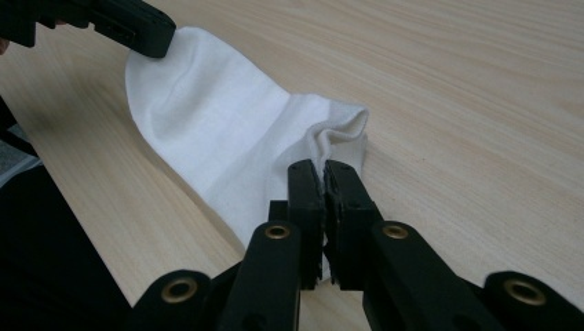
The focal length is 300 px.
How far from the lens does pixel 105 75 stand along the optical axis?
260 millimetres

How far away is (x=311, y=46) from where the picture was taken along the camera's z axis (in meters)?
0.24

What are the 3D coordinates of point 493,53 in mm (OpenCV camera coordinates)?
(138, -77, 203)

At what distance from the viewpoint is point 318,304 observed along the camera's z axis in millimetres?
141

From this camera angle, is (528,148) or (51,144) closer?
(528,148)

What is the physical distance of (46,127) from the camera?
9.36 inches

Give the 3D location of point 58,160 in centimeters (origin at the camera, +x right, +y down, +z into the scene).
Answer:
(-17.0, -0.3, 21.6)

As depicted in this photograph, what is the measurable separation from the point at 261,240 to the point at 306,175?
2.9 cm

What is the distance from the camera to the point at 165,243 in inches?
6.66

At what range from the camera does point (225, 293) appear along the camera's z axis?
0.06 meters

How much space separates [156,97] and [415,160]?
16.5 centimetres

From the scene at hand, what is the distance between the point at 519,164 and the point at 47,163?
1.004 feet

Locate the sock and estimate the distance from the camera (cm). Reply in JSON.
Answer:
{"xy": [212, 124], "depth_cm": 19.3}

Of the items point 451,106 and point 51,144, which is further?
point 51,144

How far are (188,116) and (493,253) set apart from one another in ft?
0.61

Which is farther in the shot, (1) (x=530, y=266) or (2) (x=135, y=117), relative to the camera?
(2) (x=135, y=117)

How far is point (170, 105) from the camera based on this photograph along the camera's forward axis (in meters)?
0.19

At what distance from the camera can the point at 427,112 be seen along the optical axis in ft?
0.61
